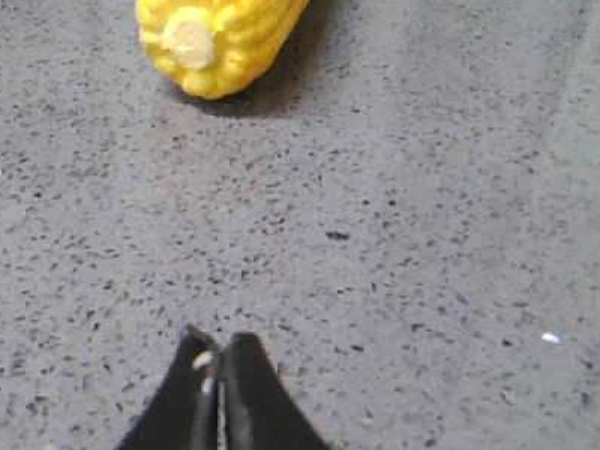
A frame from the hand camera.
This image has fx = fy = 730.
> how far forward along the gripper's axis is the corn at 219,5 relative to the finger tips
~5.2 inches
